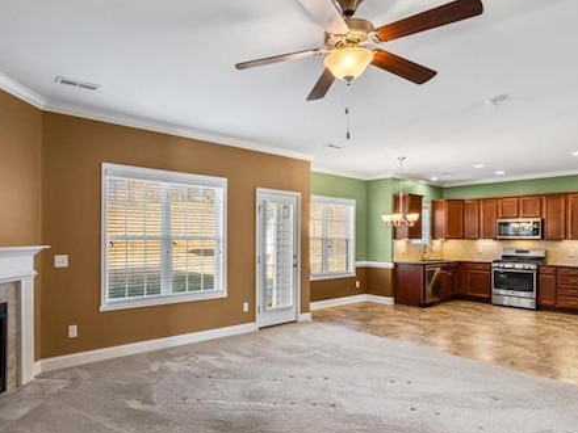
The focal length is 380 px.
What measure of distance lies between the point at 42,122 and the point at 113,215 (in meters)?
1.19

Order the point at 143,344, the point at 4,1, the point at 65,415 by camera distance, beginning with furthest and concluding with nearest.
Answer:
the point at 143,344, the point at 65,415, the point at 4,1

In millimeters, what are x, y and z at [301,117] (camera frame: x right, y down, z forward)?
(111, -1128, 4497)

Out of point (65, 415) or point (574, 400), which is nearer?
point (65, 415)

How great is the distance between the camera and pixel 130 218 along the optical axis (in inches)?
169

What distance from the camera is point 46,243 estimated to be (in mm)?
3656

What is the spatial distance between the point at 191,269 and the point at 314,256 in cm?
324

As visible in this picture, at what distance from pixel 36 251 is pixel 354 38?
10.6 ft

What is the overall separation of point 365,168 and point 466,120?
318 centimetres

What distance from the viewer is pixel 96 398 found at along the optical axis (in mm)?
2984

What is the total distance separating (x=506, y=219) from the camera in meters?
8.92

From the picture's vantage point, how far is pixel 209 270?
5.03 meters

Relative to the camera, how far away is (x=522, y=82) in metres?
3.71

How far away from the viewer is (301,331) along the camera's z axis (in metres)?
5.60

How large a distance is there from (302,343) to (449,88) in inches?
132

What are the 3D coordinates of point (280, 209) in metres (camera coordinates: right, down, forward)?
(-0.17, -0.10, 6.01)

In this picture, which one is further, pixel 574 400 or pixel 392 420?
pixel 574 400

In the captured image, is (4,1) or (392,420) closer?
(4,1)

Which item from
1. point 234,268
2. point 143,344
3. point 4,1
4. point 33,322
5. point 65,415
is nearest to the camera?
point 4,1

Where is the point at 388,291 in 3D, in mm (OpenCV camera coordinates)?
(2054, 1634, 8384)

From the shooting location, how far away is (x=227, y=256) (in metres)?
5.21

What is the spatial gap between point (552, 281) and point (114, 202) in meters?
8.13

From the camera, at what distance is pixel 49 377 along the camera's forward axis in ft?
11.1
